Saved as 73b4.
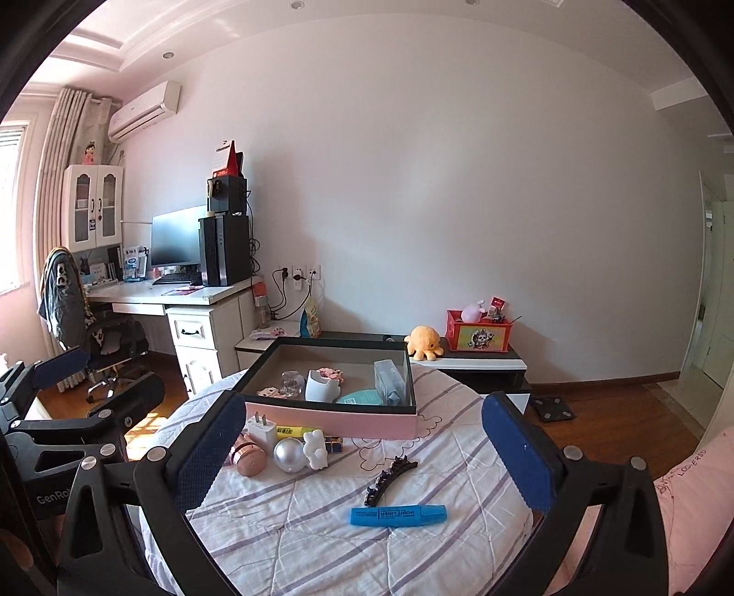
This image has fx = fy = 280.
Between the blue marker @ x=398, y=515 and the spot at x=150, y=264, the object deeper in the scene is the spot at x=150, y=264.
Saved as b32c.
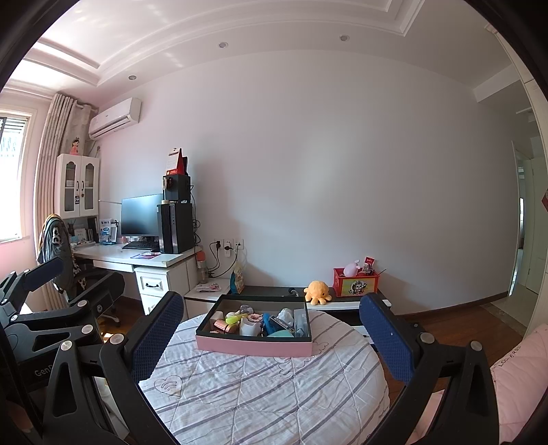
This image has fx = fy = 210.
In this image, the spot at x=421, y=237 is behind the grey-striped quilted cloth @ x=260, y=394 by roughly 1.20 metres.
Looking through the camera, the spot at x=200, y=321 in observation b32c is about 0.59 metres away.
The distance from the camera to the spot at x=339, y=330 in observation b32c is 0.54 metres.
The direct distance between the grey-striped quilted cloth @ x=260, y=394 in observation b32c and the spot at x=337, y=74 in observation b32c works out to 2.19 metres.
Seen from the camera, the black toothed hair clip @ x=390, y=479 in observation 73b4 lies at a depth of 0.30 metres.
